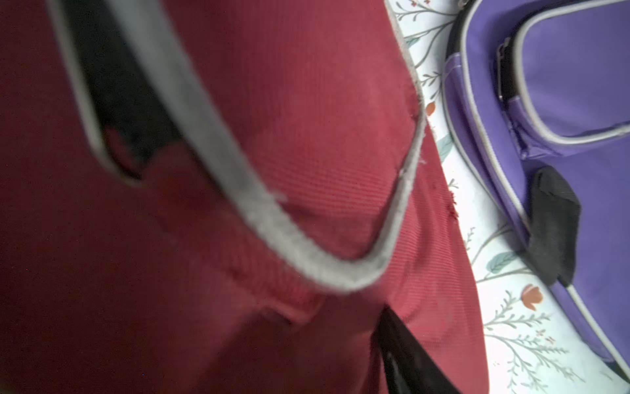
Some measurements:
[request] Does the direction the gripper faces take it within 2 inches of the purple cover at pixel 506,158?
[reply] no
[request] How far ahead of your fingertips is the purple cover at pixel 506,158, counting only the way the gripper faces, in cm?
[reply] 7.0 centimeters
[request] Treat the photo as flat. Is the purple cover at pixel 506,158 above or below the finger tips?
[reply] above
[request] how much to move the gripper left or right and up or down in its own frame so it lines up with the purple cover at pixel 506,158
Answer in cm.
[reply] right: 11.9 centimeters, up: 4.6 centimeters
